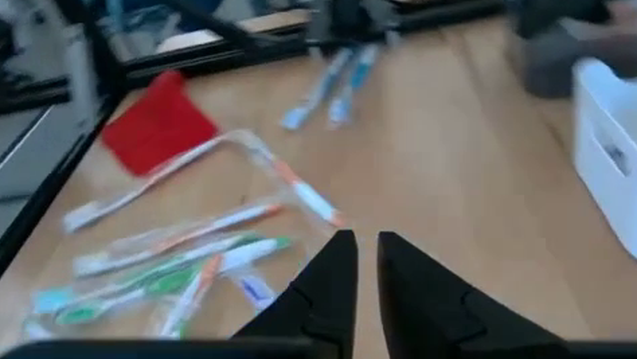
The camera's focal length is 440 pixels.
is the point at (x=563, y=234) closer than 20 centimeters to the camera
No.
Who's closer to the camera, the point at (x=555, y=67) or the point at (x=559, y=223)?
point at (x=559, y=223)
How much distance separates the camera from the point at (x=413, y=319)? I need it in centimeters. Just the number.
7.8
